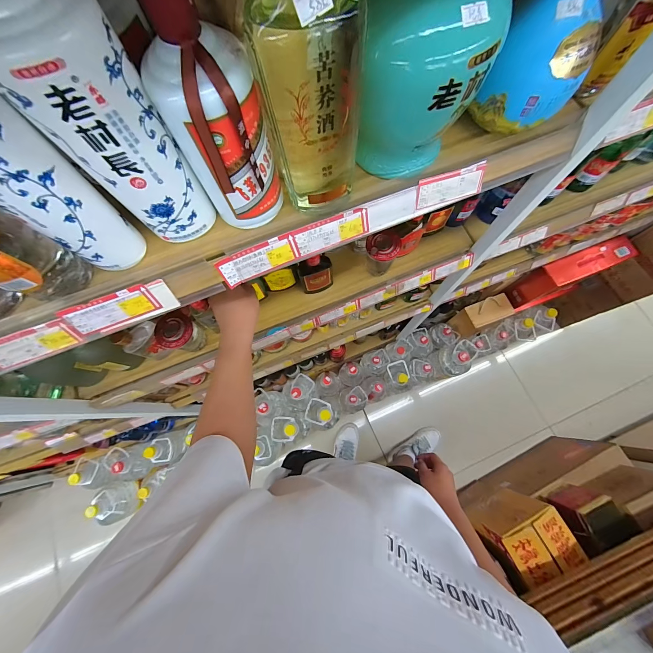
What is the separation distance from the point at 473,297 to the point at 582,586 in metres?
0.99

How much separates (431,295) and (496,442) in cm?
110.7

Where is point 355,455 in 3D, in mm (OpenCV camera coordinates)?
(137, 610, 1357)

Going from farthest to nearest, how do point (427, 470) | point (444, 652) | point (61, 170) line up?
point (427, 470) > point (61, 170) > point (444, 652)

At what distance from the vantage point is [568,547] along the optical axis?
0.82 meters

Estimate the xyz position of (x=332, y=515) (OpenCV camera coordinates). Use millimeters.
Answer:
(5, 170, 257)

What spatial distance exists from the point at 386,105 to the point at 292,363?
0.73 meters

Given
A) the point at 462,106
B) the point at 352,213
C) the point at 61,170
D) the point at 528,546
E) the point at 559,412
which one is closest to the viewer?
the point at 61,170

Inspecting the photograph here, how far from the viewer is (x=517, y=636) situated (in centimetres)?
21.5

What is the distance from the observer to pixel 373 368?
139.0 cm

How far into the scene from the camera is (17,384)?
1.945ft

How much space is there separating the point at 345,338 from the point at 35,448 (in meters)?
0.97

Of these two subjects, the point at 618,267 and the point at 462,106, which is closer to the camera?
the point at 462,106

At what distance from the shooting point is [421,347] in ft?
4.50

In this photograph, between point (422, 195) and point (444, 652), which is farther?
point (422, 195)

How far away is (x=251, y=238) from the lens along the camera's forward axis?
323 millimetres

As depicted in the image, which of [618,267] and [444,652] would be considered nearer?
[444,652]

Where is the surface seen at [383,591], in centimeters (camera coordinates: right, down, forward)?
(4.0, 18.6, 20.1)

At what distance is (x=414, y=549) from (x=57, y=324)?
16.70 inches

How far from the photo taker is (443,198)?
0.36 meters

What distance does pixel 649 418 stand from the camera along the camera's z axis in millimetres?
1320

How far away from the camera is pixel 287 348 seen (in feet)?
2.91

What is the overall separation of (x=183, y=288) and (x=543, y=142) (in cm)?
46.9
